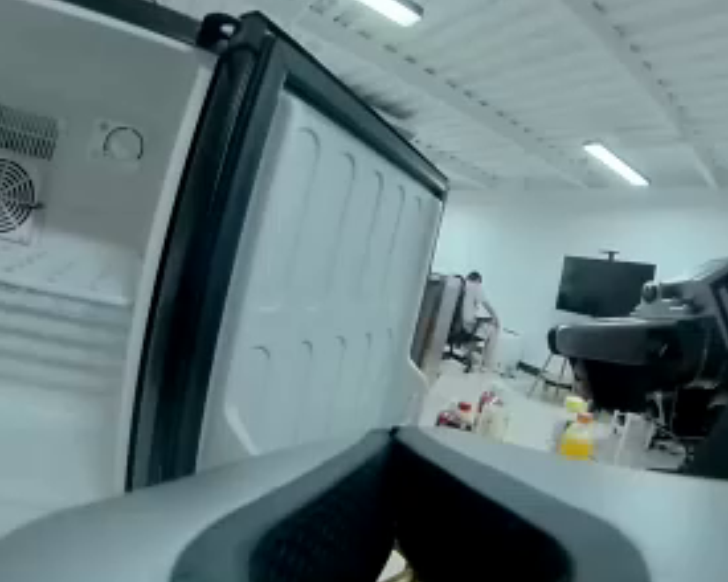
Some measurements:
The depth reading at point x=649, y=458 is 2.7 m.
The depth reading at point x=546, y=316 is 4.9 m.
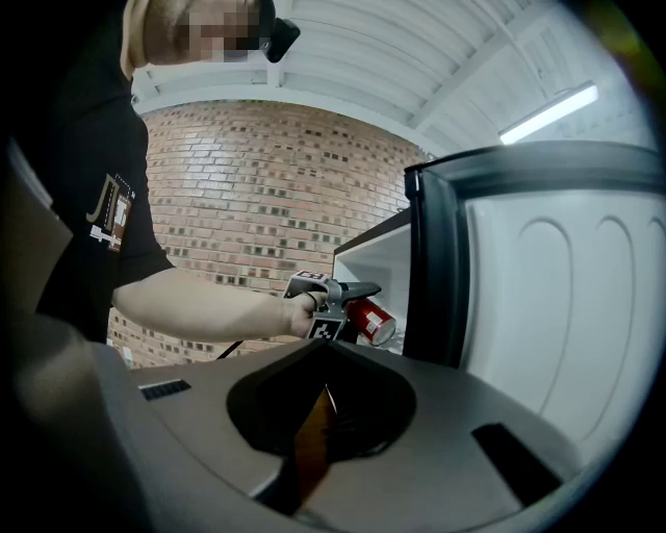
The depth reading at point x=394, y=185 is 1.1 m.
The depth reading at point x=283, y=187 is 0.9 m.
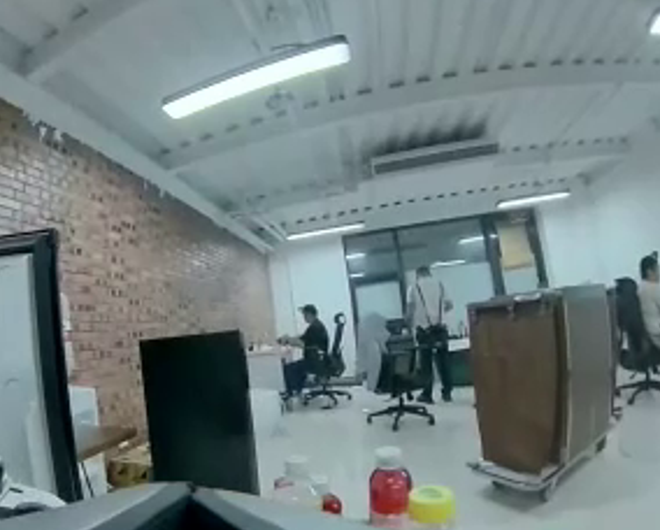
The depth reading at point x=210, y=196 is 4.2 m.
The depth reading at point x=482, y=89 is 3.0 m.
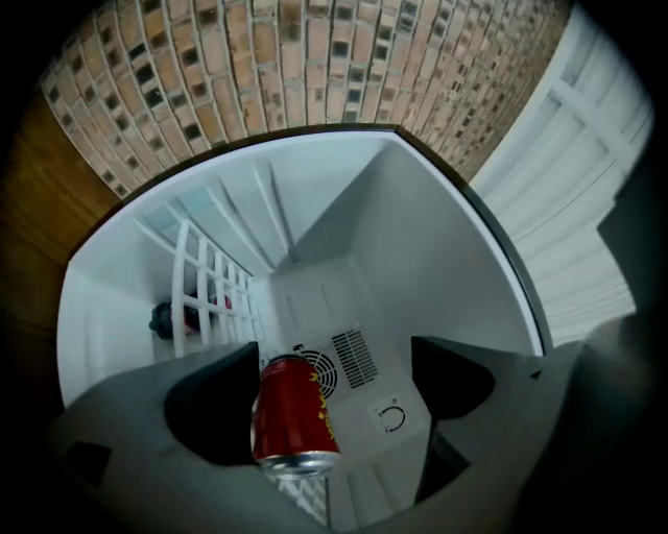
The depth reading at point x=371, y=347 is 0.2 m.
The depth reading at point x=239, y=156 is 0.1 m.
